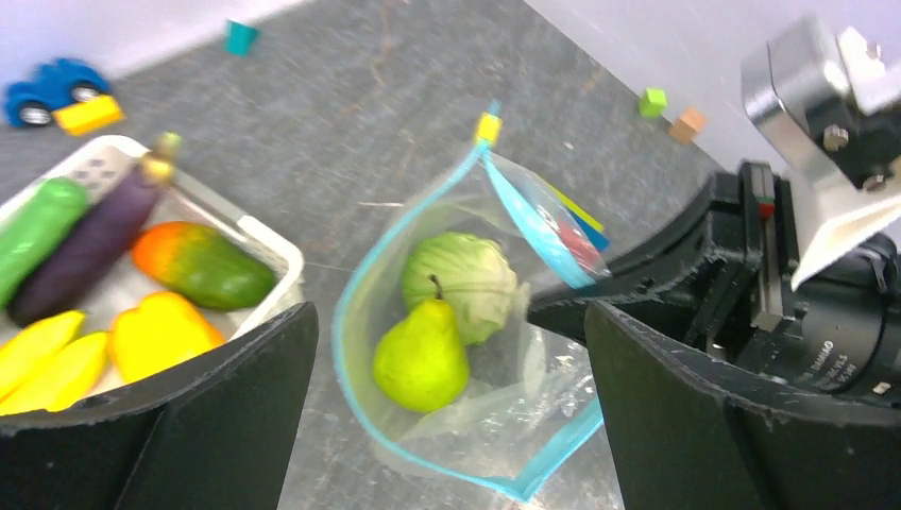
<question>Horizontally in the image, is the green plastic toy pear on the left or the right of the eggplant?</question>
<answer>right</answer>
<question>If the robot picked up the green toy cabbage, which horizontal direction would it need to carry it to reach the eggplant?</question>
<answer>left</answer>
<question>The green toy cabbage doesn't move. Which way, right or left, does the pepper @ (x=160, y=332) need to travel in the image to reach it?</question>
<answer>right</answer>
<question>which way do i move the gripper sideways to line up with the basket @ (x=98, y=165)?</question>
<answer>left</answer>
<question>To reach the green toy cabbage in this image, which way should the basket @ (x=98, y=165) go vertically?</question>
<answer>down</answer>
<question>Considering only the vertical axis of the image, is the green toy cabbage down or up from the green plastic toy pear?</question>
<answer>up</answer>
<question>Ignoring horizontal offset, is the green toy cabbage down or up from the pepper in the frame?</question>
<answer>up</answer>
